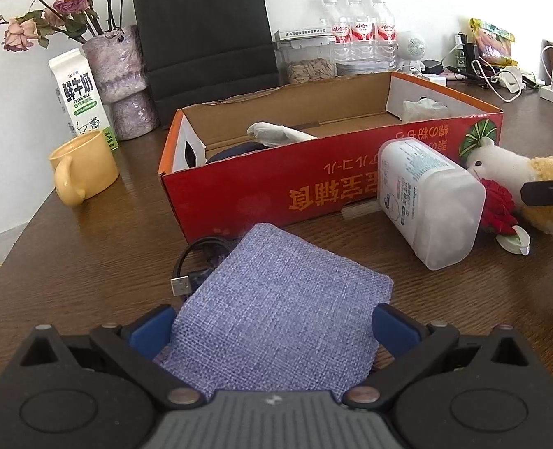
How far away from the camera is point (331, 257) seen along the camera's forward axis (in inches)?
7.16

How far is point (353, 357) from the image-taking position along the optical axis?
13.1cm

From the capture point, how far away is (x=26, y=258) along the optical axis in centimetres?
29.1

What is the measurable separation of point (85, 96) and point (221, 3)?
314mm

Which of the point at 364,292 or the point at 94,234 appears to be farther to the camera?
the point at 94,234

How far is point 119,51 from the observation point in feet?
1.546

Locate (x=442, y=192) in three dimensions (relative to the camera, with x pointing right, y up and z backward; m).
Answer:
(0.097, 0.019, -0.161)

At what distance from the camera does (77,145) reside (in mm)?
406

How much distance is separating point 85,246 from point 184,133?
17.0cm

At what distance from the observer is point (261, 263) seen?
0.547 ft

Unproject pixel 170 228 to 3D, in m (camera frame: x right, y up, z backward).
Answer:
(-0.101, -0.004, -0.283)

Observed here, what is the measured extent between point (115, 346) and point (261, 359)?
0.224 ft

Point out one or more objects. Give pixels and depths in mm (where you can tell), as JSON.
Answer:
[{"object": "USB cable", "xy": [198, 260]}, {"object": "purple pouch", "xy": [284, 301], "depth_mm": 150}]

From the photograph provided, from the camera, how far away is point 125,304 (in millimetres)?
210

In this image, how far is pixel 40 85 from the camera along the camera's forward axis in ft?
1.778

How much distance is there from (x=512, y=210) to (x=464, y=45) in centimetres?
74.4

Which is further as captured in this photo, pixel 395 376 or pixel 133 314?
pixel 133 314

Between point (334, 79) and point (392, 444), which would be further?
point (334, 79)
